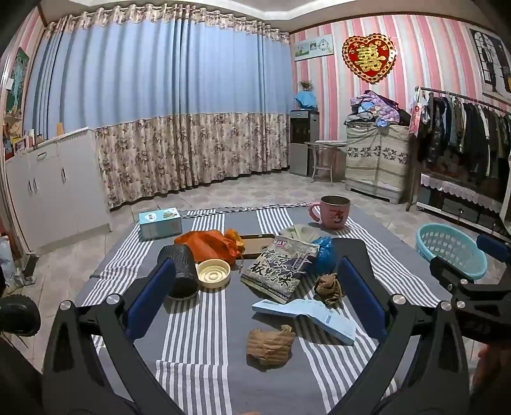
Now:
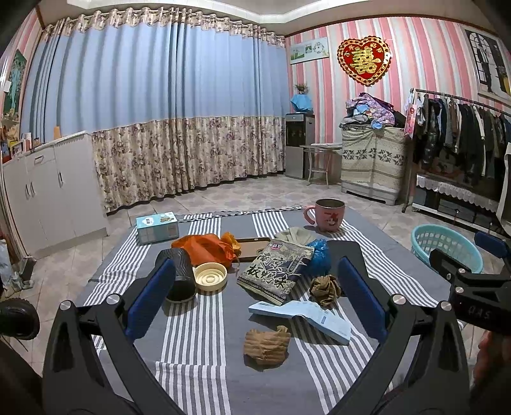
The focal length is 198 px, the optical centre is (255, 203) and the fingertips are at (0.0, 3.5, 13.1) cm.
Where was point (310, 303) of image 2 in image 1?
[315, 301]
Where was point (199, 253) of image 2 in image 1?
[202, 250]
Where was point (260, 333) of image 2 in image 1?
[263, 333]
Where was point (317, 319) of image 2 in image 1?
[322, 318]
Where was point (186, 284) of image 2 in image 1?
[188, 281]
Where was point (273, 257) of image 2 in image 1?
[277, 254]
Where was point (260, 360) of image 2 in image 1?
[263, 360]
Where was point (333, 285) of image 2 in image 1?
[338, 283]
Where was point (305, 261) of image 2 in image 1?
[310, 259]
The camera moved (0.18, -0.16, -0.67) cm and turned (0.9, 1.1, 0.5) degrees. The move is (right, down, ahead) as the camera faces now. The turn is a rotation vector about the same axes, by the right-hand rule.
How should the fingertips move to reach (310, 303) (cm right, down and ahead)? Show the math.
In image 1: (315, 301)
Lens distortion: too large to triangulate
Estimated depth: about 24.8 cm
Right of the camera: about 7.9 cm
Down from the camera: about 14.2 cm
From the fingertips = (right, down, depth) - fingertips = (7.9, 14.2, 24.8) - (0.0, 3.5, 13.1) = (7.9, 10.7, 11.7) cm
Is that point where the fingertips would close? no
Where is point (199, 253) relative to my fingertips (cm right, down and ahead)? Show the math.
In image 1: (202, 250)
Lens distortion: small
With the camera's turn undone = (202, 250) rotated by (-0.9, -1.1, -0.5) degrees = (198, 254)
Shift in x = 198 - 199 = -1 px, too small to triangulate
Estimated depth: about 36.6 cm
Right of the camera: about -11.0 cm
Down from the camera: about 9.9 cm
From the fingertips = (right, down, depth) - fingertips = (-11.0, 9.9, 36.6) - (0.0, 3.5, 13.1) = (-11.0, 6.4, 23.5) cm
Is that point where the fingertips would close? no
